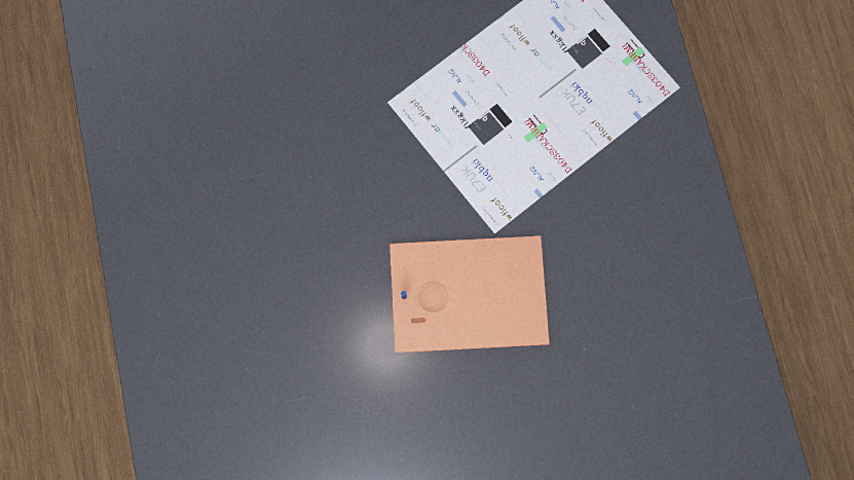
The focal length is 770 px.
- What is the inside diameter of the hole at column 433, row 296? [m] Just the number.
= 0.036
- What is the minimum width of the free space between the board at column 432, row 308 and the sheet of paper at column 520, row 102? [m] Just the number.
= 0.007
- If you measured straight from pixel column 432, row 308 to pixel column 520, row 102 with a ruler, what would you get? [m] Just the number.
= 0.278
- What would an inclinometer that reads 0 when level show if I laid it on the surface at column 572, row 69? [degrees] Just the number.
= 0
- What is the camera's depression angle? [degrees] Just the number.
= 81
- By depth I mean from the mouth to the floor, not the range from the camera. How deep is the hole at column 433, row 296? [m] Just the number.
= 0.006
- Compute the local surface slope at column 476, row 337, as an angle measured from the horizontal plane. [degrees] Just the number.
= 0
